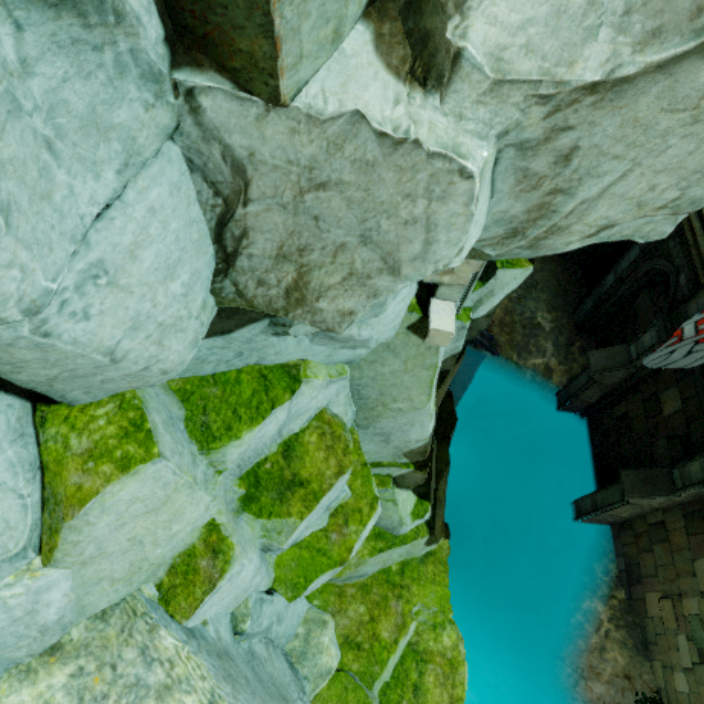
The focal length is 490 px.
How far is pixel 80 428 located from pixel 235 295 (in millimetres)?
1801

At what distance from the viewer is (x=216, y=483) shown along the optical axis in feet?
17.5

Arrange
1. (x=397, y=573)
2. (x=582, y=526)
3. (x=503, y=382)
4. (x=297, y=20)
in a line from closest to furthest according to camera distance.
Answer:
1. (x=297, y=20)
2. (x=397, y=573)
3. (x=582, y=526)
4. (x=503, y=382)

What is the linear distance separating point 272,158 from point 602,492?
1309 cm

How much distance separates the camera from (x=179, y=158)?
2.70 m

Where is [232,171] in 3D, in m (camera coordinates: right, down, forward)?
(-0.66, -1.01, 2.74)

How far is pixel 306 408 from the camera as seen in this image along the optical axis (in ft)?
20.4

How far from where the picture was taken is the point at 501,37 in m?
2.22

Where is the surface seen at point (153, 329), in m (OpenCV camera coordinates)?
(-1.24, -0.15, 3.14)

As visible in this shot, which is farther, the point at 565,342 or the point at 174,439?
the point at 565,342

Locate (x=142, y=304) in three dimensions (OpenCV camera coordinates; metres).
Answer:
(-1.22, -0.28, 2.93)

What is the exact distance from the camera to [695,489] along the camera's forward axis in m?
10.0

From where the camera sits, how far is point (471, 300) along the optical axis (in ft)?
26.3

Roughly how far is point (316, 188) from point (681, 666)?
13.4m

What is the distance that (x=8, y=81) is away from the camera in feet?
5.82

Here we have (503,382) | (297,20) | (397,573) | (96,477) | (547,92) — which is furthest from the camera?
(503,382)

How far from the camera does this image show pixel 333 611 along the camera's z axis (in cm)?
972

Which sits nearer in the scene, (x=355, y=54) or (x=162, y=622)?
(x=355, y=54)

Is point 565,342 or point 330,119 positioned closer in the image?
point 330,119

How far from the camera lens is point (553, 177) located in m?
2.74

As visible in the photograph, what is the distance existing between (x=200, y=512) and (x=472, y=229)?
12.6 ft

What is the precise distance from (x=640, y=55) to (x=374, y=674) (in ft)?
33.9

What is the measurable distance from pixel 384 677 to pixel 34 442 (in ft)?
27.3
